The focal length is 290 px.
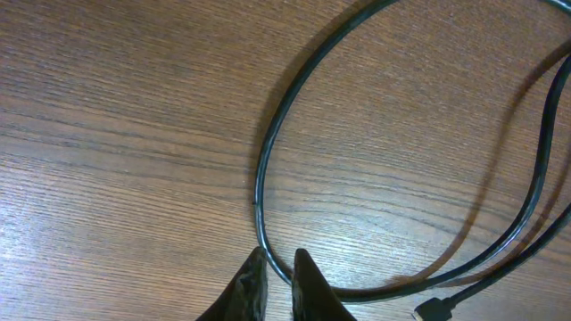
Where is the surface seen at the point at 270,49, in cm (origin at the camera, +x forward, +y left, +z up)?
(14.8, 0.8, 5.7)

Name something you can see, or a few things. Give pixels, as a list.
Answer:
- thin black looped cable (260, 178)

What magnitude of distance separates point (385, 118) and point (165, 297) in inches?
6.73

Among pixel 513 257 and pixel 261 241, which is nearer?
pixel 261 241

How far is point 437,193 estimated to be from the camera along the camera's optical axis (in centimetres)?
18.7

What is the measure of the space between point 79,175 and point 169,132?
5.2 centimetres

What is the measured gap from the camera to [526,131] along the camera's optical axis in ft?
0.608

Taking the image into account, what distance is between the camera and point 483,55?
167mm

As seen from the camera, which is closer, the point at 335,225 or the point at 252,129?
the point at 252,129

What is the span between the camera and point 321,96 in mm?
159

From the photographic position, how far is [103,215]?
157mm

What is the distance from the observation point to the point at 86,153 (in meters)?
0.148

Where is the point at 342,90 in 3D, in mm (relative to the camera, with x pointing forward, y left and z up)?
(160, -31, 39)

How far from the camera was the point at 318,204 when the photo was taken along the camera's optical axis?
0.176m

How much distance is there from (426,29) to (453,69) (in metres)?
0.029

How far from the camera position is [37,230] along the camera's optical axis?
15.4 centimetres

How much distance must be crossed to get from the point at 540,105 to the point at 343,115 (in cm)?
13.1

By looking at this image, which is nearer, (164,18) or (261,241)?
(164,18)
